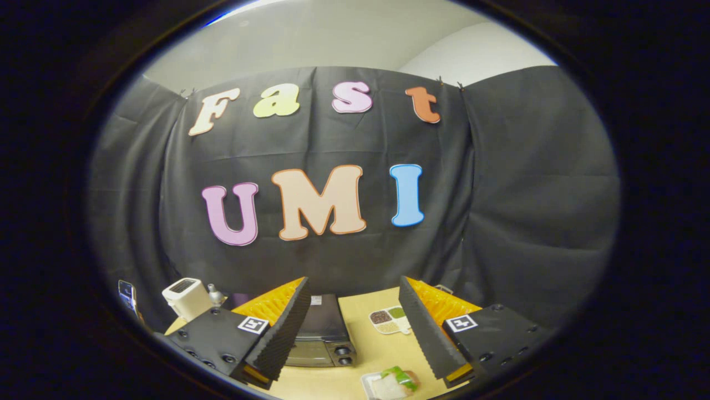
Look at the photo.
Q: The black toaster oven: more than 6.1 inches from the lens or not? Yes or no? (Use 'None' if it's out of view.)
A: yes
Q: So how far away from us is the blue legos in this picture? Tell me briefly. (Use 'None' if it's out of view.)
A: None
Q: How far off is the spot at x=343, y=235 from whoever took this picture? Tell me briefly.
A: Roughly 29.3 inches.
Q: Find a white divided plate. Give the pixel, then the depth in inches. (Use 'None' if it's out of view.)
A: x=390, y=325, 19.2 inches
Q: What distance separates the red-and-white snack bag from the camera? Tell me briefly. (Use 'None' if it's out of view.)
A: None
